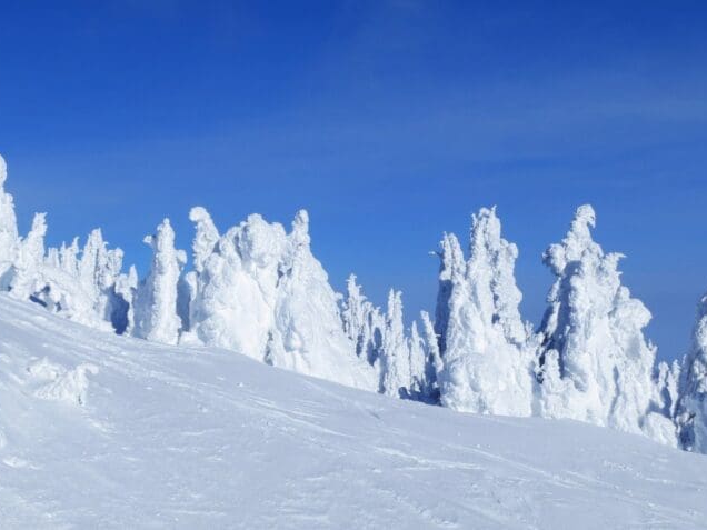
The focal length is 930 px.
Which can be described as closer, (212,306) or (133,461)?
(133,461)

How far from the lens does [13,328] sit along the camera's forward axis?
97.7 feet

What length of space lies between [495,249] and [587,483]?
25508 mm

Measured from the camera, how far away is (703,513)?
25.8 m

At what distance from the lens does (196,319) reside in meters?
42.1

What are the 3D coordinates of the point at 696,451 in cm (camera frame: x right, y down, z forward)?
(1444, 786, 3898)

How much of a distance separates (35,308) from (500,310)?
25327mm

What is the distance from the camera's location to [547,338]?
46.7m

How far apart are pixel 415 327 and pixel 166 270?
38768 mm

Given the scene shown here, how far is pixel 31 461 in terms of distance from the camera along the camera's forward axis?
766 inches

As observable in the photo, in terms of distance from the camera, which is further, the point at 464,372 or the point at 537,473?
the point at 464,372

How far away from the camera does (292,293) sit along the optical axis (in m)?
41.8

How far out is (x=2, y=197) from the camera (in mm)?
49787

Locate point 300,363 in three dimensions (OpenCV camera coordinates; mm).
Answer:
(-2355, 4415, 41384)

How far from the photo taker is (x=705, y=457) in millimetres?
32455

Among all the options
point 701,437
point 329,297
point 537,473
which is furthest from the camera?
point 329,297

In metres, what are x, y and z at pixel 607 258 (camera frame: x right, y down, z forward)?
(12.88, -0.34, 46.95)

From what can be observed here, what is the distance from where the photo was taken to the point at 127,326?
5073 centimetres

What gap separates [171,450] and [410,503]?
19.3 feet

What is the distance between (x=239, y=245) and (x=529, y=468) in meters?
18.6

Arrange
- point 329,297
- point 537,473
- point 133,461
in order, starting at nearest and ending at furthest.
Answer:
point 133,461
point 537,473
point 329,297

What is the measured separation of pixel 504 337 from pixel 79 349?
81.8 feet

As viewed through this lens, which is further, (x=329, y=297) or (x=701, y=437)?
(x=329, y=297)
